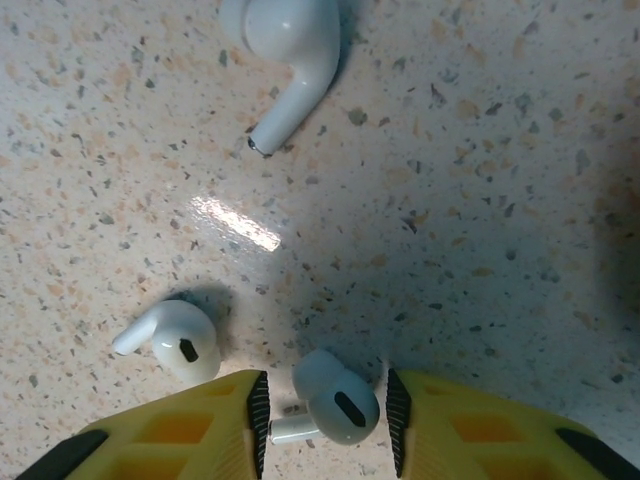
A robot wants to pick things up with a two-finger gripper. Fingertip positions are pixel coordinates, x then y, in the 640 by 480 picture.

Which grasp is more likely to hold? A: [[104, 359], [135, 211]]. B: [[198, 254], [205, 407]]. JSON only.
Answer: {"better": "B", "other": "slips"}

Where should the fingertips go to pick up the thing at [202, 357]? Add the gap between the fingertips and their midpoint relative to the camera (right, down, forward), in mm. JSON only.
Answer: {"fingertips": [[139, 242], [217, 417]], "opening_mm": 53, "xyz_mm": [-37, 24, 103]}

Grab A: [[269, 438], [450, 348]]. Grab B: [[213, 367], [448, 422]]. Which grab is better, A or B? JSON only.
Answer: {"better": "A", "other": "blocked"}

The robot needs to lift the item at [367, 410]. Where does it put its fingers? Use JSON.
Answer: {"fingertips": [[299, 423], [386, 340]]}

